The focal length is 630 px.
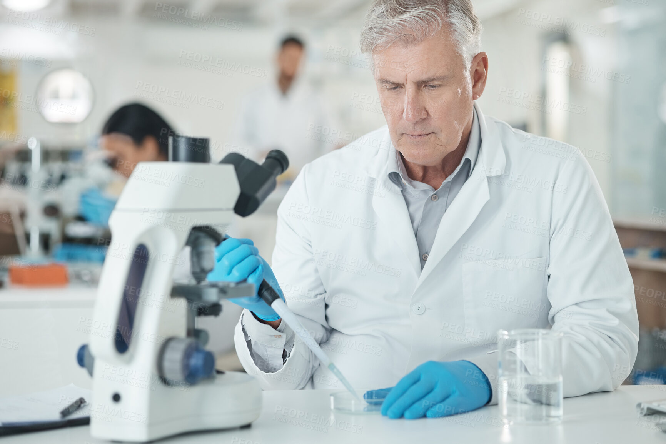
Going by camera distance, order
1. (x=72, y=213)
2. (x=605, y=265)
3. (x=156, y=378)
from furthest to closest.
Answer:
(x=72, y=213), (x=605, y=265), (x=156, y=378)

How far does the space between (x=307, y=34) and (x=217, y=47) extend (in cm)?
101

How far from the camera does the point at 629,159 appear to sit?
4367 mm

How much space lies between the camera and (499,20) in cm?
680

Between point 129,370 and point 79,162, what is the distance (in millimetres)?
2434

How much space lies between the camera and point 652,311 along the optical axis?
136 inches

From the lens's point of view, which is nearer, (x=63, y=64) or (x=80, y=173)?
(x=80, y=173)

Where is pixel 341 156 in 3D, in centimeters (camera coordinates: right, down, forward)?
(2, -17, 158)

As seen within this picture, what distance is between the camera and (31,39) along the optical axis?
262 inches

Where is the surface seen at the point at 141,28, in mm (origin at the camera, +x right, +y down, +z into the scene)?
(-2068, -2093, 6758)

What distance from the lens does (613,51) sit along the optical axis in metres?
5.02

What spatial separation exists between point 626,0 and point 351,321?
3731mm

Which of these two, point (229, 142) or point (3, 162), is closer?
point (3, 162)

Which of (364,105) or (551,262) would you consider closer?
(551,262)

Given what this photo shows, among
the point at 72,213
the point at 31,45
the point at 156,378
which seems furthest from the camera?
the point at 31,45

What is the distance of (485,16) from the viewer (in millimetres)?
6805

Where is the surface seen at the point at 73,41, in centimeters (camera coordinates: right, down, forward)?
(-275, -191, 663)

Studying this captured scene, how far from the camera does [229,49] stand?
694 centimetres

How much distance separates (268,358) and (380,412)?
1.28ft

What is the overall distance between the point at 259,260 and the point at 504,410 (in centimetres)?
46

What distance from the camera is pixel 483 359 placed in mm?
1092

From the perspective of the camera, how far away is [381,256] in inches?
56.4

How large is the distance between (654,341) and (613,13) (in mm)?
2894
